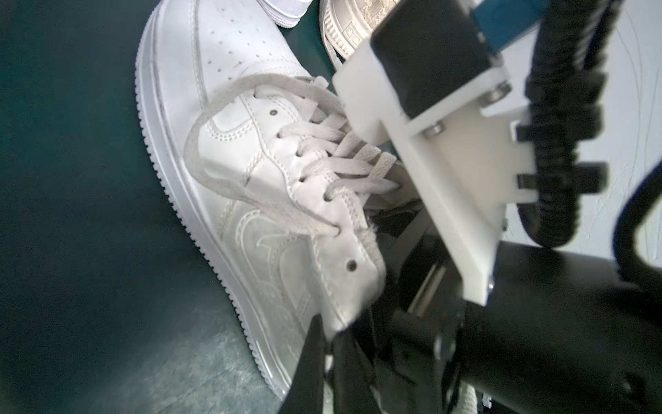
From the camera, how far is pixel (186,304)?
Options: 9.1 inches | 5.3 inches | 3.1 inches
5.3 inches
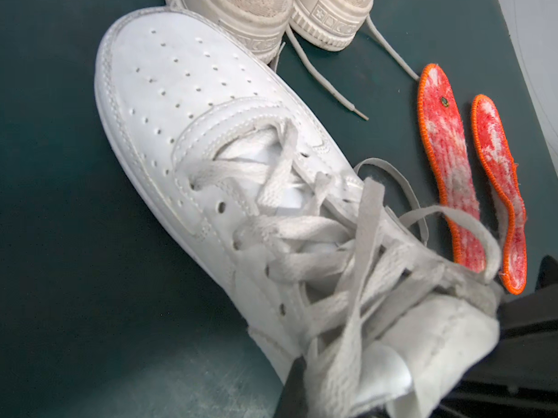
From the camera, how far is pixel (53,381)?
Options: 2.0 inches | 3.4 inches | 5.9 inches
5.9 inches
